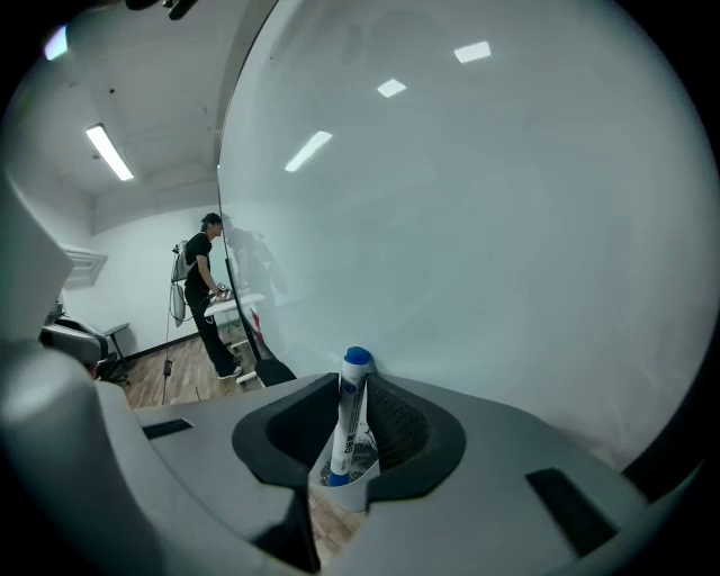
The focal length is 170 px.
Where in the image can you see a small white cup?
(349,494)

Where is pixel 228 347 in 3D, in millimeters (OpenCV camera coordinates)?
(-1857, 835, 2044)

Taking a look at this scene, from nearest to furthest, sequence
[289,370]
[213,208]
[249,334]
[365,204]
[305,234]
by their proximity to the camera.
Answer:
[365,204] → [305,234] → [289,370] → [249,334] → [213,208]

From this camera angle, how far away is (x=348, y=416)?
103 millimetres

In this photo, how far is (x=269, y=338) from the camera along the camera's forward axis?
353 mm

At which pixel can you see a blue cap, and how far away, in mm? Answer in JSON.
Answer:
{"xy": [357, 356], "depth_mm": 106}

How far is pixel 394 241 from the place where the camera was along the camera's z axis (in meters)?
0.068

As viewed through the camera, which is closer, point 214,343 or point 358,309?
point 358,309

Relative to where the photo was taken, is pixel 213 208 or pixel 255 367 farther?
pixel 213 208

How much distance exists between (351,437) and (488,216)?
0.503 feet

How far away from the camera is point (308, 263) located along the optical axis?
0.411ft

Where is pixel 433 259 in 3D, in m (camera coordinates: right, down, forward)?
(0.028, -0.011, 0.058)

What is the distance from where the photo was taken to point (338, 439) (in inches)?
4.17

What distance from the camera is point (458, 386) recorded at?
2.50 inches

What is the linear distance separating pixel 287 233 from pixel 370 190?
101 millimetres

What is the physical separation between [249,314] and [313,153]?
0.628m

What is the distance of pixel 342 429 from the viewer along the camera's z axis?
104mm

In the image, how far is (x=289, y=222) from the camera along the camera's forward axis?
0.134 meters
